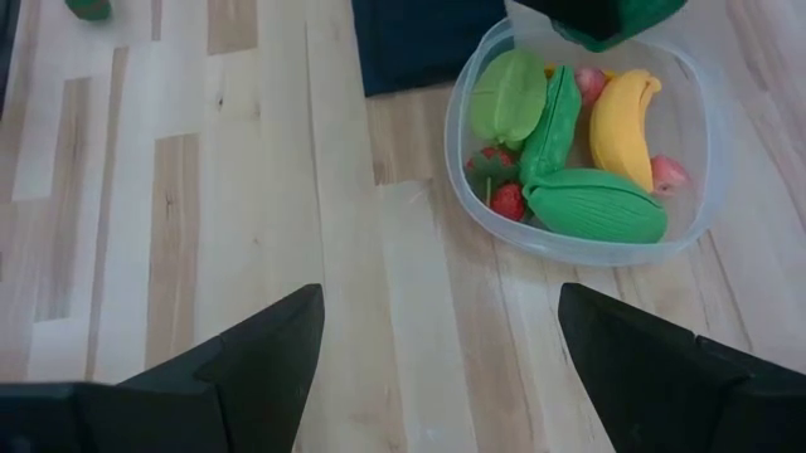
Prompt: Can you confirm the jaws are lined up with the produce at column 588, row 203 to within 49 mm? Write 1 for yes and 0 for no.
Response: 0

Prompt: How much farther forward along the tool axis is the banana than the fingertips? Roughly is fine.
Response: 176 mm or so.

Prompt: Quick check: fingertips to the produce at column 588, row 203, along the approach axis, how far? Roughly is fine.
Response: 134 mm.

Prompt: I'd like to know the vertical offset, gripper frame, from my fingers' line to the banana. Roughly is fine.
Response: About 10 mm up.

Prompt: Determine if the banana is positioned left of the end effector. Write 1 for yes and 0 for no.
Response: 0

